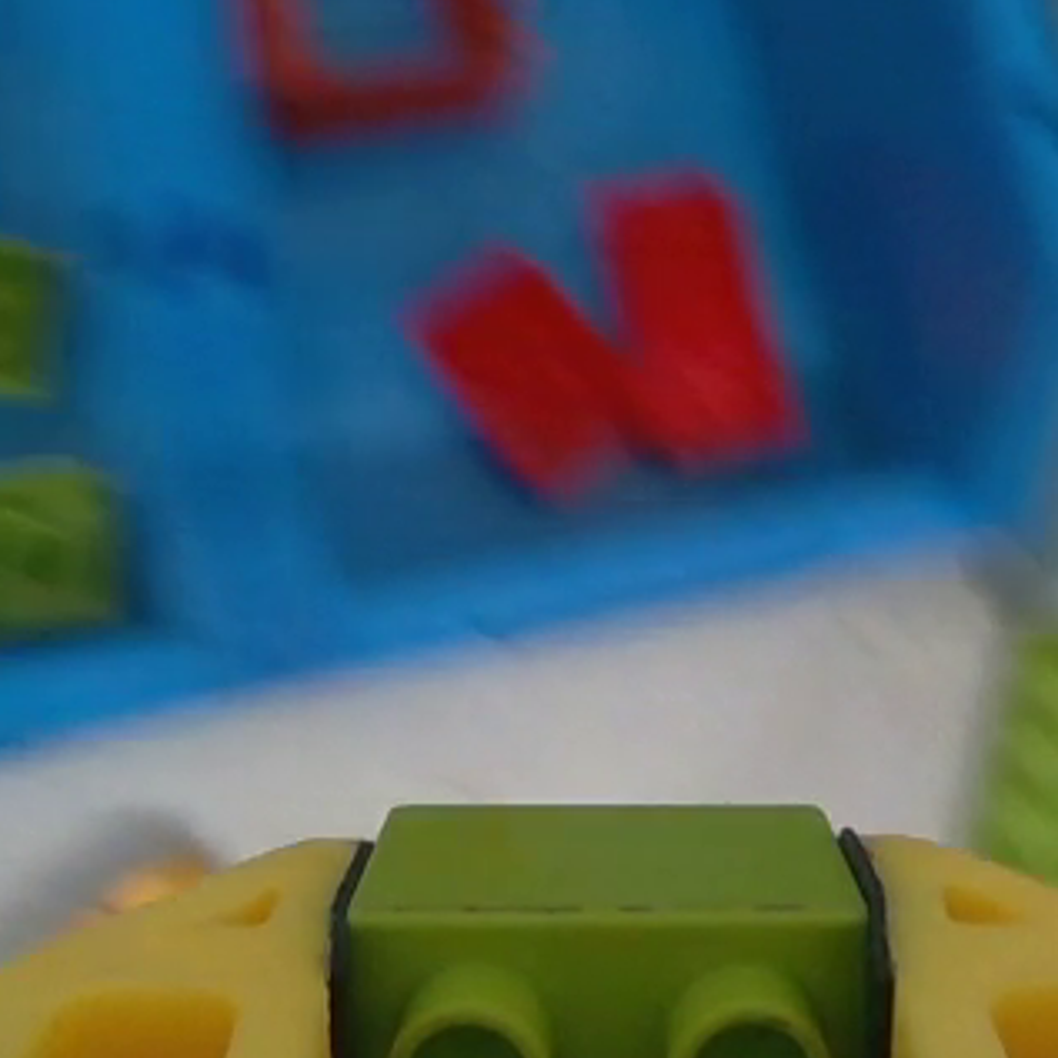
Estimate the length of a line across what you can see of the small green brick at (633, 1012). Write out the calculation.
Physical size ≈ 2.9 cm
Opposite edges: (335, 1012), (886, 1012)
Size in the image = 886 - 335 = 551 px
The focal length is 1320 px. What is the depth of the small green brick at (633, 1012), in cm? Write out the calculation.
Distance = focal length * physical size / size in the image = 1320 * 2.9 / 551 = 6.9 cm
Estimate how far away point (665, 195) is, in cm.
30.8
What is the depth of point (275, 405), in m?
0.197
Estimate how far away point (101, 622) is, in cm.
27.7
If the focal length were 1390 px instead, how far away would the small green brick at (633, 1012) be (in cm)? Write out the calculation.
Distance = focal length * physical size / size in the image = 1390 * 2.9 / 551 = 7.3 cm
